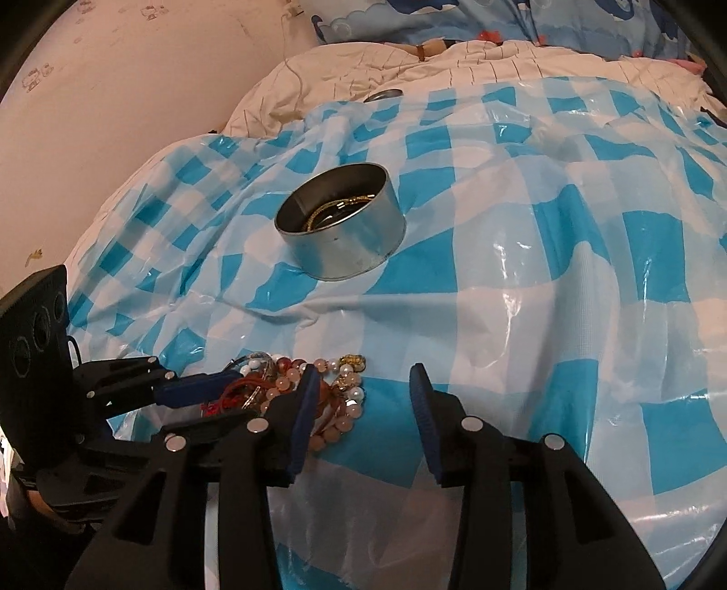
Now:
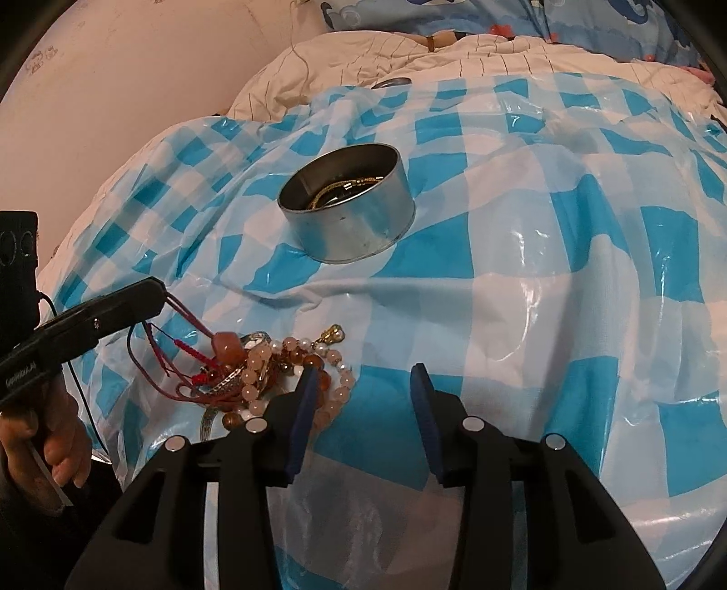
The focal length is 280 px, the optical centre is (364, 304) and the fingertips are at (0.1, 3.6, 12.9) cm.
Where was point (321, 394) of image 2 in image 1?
[321, 405]
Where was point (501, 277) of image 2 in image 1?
[484, 290]
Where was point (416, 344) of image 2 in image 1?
[408, 356]
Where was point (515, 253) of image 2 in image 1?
[497, 265]
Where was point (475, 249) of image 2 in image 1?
[459, 263]
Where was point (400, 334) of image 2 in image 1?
[393, 347]
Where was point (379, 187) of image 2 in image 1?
[370, 207]
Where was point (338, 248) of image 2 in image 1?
[333, 267]
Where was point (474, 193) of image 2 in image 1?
[461, 207]
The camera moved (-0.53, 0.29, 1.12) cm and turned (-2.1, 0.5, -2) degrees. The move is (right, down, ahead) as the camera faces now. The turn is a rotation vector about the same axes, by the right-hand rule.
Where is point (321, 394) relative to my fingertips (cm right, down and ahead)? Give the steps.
Same point in image 1: (321, 405)
Lens distortion: small
Without the rotation = (321, 405) rotated by (2.1, -0.5, 2) degrees = (316, 392)
Shift in x = 316 − 321 = -5 px, too small to triangulate
Depth ≈ 13.8 cm
Right of the camera ≈ -2.2 cm
Down from the camera ≈ 4.6 cm
Offset = (right, down, depth) − fingertips = (-2.2, 4.6, 13.8) − (0.1, 3.6, 12.9) = (-2.3, 1.0, 0.9) cm
If I closed now, would that point be between the fingertips? maybe
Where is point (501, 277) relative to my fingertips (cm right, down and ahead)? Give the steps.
Same point in image 1: (484, 290)
Lens distortion: too large to triangulate
Depth ≈ 12.3 cm
Right of the camera ≈ 6.6 cm
Down from the camera ≈ -1.3 cm
Offset = (right, down, depth) − fingertips = (6.6, -1.3, 12.3) − (0.1, 3.6, 12.9) = (6.5, -4.9, -0.6) cm
If I closed now, would that point be between the fingertips? no
